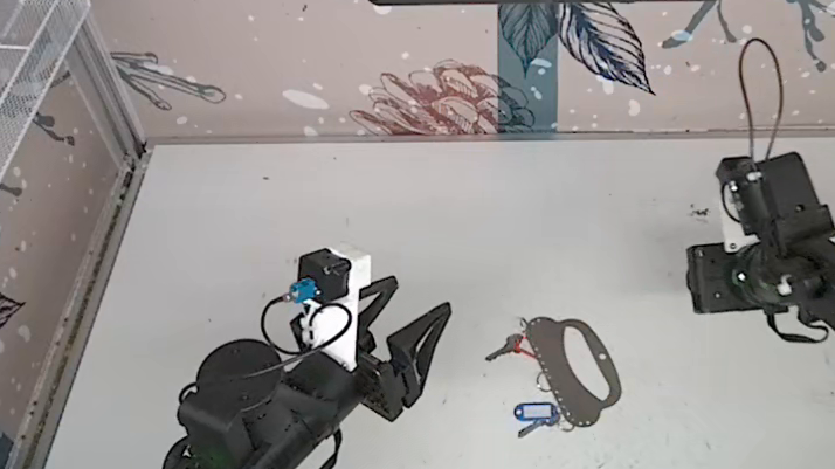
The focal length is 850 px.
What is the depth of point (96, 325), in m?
1.061
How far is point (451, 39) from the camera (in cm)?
117.9
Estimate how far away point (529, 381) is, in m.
0.995
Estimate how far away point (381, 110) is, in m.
1.267
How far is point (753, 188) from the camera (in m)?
0.717
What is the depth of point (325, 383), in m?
0.652
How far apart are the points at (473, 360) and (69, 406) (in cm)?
47.0
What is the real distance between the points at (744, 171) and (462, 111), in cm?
62.2
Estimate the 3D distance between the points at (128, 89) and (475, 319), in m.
0.629
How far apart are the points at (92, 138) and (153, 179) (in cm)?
10.5
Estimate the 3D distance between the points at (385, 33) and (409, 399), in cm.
63.1
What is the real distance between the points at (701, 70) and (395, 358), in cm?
74.0
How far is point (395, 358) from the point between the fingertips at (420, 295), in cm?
8.4
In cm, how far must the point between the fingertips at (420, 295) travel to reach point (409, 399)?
9.6
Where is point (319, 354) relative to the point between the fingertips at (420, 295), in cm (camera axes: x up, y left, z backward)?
-3.9, 7.2, 7.4
